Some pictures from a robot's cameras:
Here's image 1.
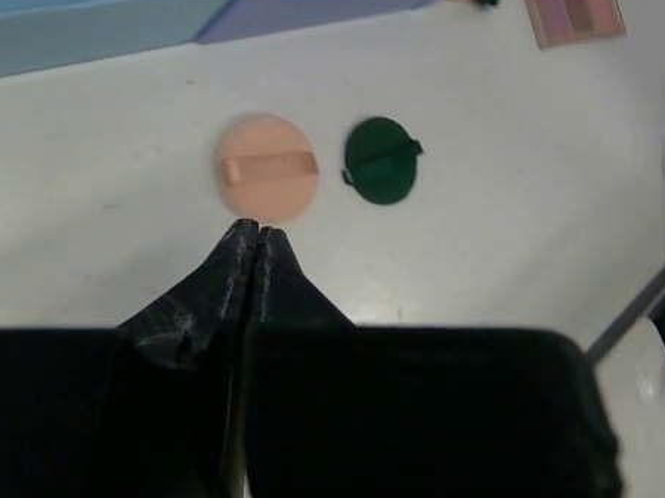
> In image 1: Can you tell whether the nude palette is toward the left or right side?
Right
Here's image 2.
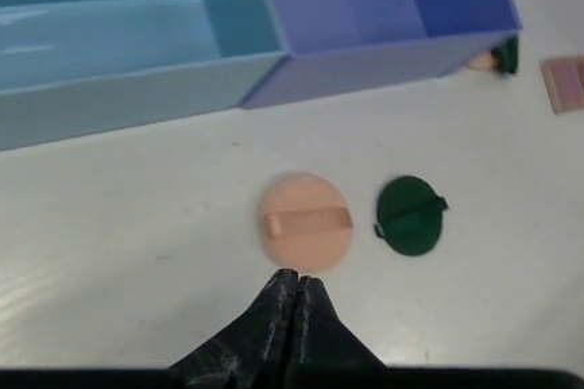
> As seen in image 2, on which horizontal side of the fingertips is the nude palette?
Right
